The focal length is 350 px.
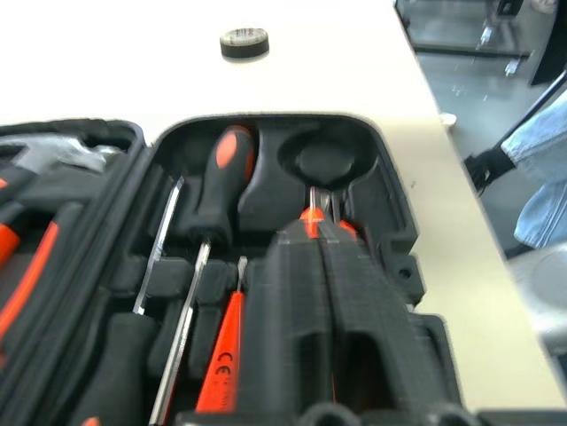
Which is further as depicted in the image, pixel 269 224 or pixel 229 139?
pixel 229 139

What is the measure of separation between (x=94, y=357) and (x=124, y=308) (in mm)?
22

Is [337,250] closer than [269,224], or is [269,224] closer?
[337,250]

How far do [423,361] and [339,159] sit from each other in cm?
16.2

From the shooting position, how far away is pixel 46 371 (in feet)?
0.401

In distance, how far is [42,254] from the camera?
158 mm

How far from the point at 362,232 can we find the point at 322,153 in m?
0.069

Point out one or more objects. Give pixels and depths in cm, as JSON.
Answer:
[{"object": "small grey tape roll", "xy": [244, 43], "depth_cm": 35.6}, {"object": "slim orange tester screwdriver", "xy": [222, 354], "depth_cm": 13.0}]

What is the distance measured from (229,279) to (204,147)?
10.9 centimetres

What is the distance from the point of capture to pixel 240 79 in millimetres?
329

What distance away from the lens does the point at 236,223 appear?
177 mm

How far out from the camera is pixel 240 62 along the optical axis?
35.6 centimetres

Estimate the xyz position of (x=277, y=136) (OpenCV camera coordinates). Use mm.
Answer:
(-3, -50, 220)

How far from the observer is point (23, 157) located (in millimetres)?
218

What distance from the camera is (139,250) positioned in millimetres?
169

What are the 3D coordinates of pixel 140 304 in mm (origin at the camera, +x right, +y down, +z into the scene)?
(-60, 38, 148)

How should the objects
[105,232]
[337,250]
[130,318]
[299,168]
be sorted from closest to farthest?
[337,250] < [130,318] < [105,232] < [299,168]

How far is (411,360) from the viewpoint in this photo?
6.2 cm
